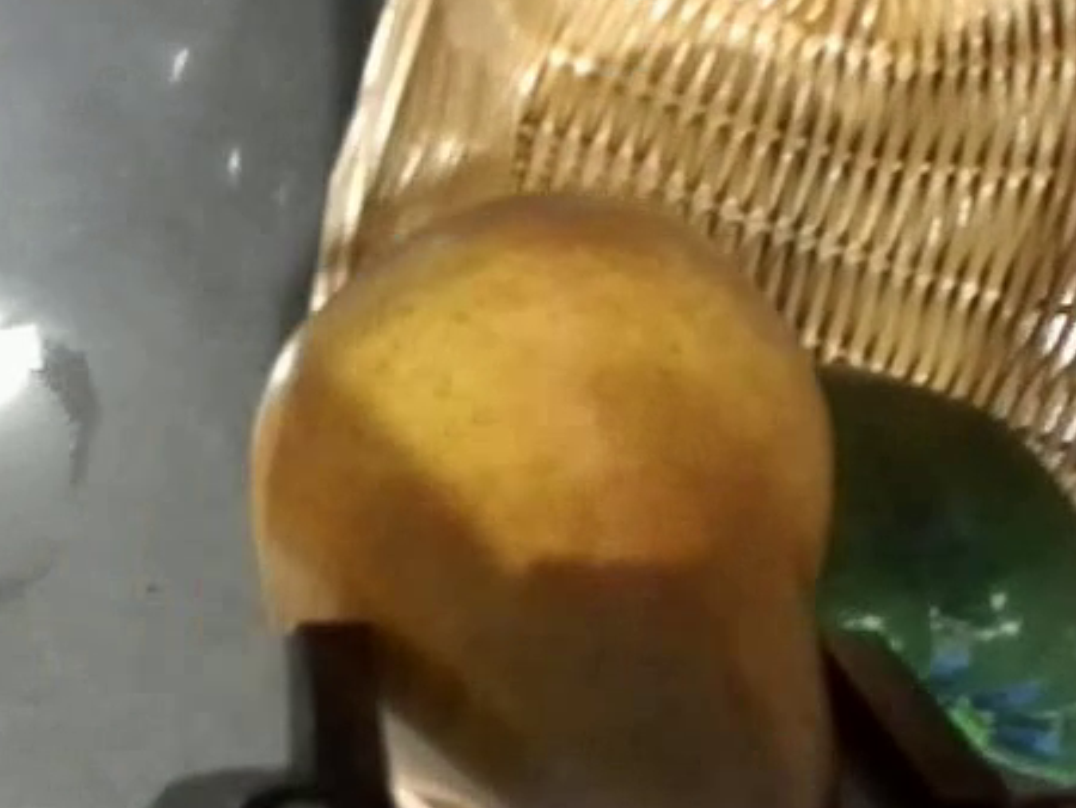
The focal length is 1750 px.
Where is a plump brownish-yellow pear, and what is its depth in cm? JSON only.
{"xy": [543, 419], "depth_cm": 15.6}
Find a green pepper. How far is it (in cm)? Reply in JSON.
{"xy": [974, 562], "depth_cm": 23.1}
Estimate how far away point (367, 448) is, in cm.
16.3
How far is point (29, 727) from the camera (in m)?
0.336
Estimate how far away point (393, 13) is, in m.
0.235
